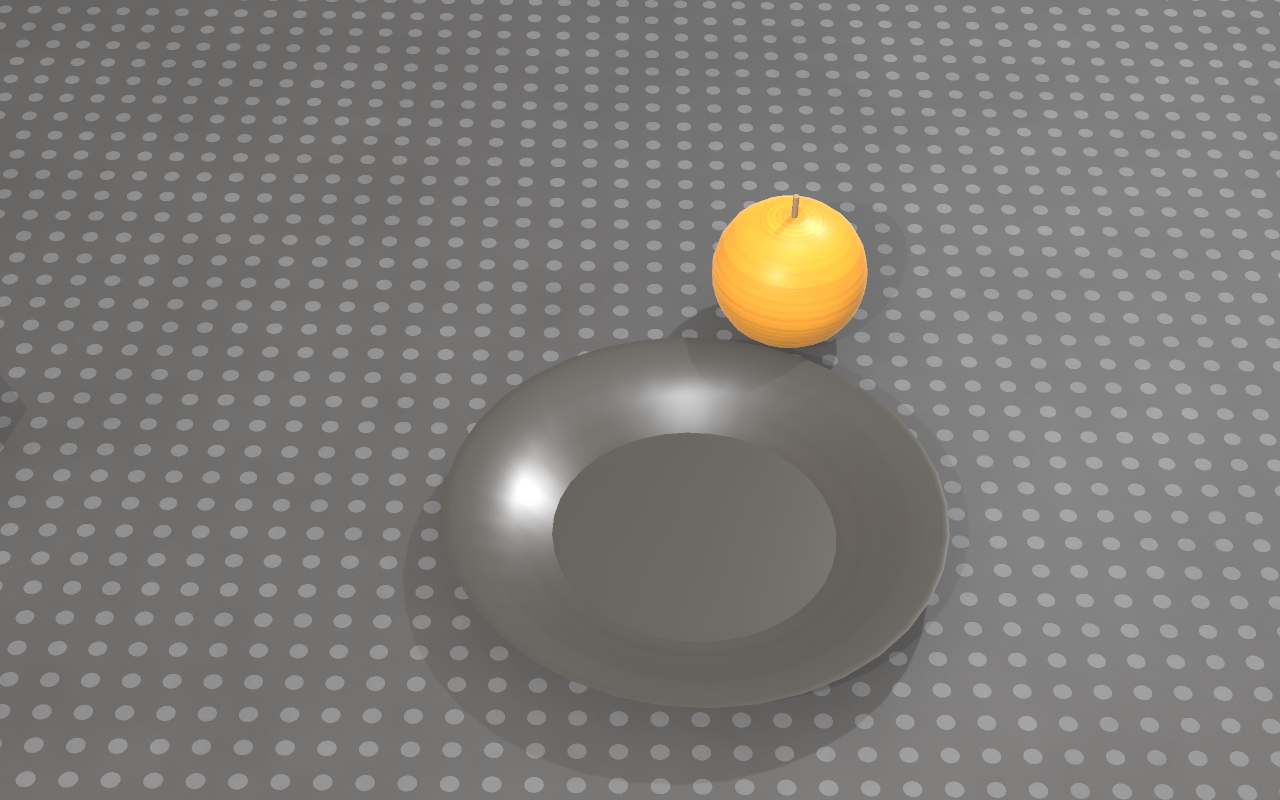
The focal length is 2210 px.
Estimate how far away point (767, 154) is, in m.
0.999
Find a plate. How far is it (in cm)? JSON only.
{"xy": [695, 522], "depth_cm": 82.8}
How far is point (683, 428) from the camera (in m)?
0.863
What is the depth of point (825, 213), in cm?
88.0
